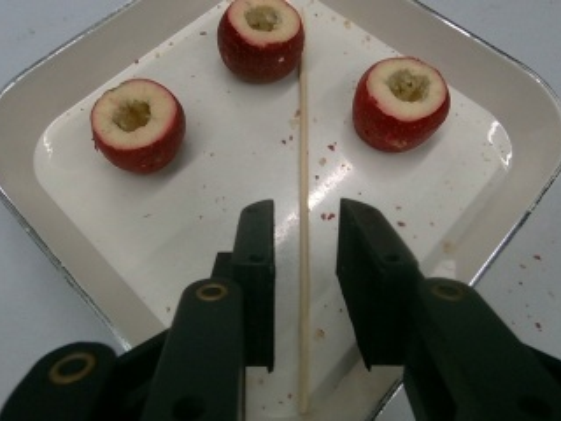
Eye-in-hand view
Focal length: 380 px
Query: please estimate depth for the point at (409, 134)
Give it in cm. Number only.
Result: 12
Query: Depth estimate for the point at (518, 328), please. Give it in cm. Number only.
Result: 12
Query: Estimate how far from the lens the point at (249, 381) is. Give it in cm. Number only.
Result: 11
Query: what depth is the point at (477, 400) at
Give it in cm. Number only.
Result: 5
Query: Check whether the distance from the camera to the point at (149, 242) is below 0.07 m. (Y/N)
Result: N.
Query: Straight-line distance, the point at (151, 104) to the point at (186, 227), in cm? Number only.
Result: 4
